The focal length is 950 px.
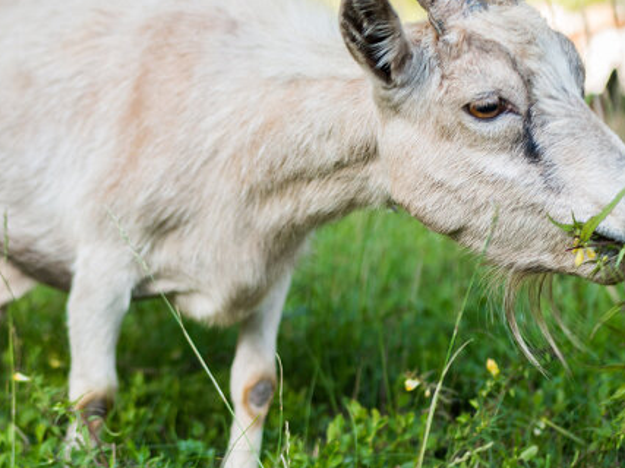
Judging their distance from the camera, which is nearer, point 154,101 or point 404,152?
point 404,152

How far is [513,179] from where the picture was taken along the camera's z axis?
2.56 meters

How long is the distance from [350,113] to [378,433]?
3.72ft

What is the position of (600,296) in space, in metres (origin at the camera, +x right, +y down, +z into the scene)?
(1.22, 0.26, 4.13)

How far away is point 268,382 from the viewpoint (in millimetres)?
3346

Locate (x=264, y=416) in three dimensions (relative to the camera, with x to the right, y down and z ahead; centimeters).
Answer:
(-17, 63, 330)

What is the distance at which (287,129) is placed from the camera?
2.93 meters

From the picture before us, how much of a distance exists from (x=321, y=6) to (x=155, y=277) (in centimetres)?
112

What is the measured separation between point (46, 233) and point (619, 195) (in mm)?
1974

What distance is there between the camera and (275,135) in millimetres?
2951

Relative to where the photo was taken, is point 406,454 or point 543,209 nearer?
point 543,209

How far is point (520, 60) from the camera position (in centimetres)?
254

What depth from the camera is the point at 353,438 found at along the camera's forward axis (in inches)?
125

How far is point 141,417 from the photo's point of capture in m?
3.34

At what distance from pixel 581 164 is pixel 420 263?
175cm

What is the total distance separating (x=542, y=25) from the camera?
265cm

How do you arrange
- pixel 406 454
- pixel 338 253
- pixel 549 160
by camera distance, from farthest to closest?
pixel 338 253 → pixel 406 454 → pixel 549 160

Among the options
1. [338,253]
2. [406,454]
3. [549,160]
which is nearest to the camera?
[549,160]

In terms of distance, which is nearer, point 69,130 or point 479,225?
point 479,225

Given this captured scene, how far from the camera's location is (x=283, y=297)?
3.37 meters

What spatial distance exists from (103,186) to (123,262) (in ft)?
0.90

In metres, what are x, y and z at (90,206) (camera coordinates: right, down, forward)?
(-0.75, -0.09, 3.14)

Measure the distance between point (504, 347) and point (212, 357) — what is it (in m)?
1.21
